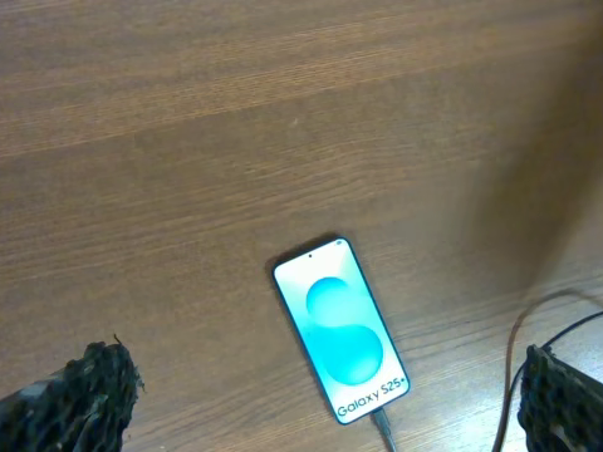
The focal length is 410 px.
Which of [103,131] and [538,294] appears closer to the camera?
[103,131]

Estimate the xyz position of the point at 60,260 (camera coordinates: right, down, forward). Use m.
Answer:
(-0.198, 0.029, 0.353)

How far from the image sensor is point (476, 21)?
0.409 m

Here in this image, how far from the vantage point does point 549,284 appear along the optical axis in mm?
401

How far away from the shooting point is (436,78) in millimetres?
400

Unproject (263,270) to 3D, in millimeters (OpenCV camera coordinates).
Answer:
(-33, 40, 371)

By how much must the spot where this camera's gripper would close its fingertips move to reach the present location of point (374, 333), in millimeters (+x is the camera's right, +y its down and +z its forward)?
(60, 64, 274)

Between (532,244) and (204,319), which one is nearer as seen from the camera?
(204,319)

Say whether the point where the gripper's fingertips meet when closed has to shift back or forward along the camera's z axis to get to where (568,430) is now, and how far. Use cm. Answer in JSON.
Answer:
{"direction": "back", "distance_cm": 1.9}

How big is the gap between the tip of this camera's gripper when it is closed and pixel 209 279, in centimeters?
28.4

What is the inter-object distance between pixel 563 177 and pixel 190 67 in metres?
0.390

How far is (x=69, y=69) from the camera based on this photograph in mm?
363

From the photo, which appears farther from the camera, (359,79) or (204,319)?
(359,79)

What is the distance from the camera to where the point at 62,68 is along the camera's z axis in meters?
0.362

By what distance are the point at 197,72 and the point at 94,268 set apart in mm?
192

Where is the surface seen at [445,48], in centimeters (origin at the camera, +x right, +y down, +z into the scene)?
(14.7, -18.1, 40.3)

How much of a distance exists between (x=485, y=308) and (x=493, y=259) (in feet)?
0.163

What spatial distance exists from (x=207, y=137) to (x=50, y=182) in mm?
133

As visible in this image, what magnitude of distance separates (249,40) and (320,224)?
182 mm

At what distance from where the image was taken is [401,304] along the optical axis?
38.3cm

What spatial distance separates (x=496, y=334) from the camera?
0.392 m

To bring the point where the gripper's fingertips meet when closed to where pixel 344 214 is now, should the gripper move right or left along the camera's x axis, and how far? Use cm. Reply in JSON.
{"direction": "right", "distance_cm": 3.4}

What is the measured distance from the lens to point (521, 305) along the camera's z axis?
0.396 meters

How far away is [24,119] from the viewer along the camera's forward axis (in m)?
0.357

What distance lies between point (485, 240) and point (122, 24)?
1.286 feet
